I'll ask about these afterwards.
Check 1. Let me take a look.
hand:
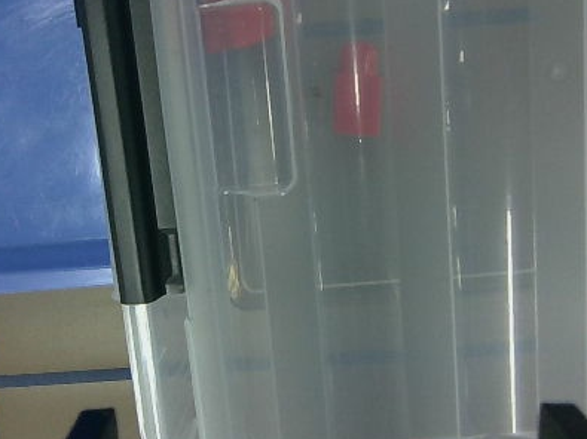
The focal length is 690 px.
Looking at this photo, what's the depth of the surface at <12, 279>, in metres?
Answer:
0.459 m
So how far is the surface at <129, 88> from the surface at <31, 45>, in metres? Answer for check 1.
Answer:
0.201 m
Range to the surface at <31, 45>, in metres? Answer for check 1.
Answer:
0.441 m
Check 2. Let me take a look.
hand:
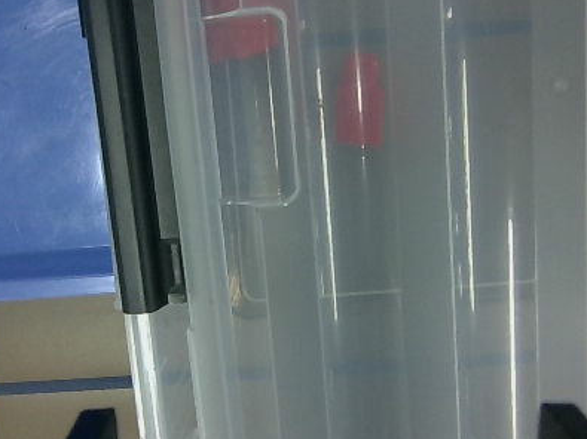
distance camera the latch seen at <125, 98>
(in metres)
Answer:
0.281 m
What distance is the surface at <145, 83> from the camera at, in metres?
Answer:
0.283 m
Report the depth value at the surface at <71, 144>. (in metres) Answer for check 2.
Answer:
0.459 m
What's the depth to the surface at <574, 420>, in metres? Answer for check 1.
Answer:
0.140 m
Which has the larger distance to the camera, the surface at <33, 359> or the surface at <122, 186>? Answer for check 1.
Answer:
the surface at <33, 359>
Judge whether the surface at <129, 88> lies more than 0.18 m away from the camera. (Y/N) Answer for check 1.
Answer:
Y
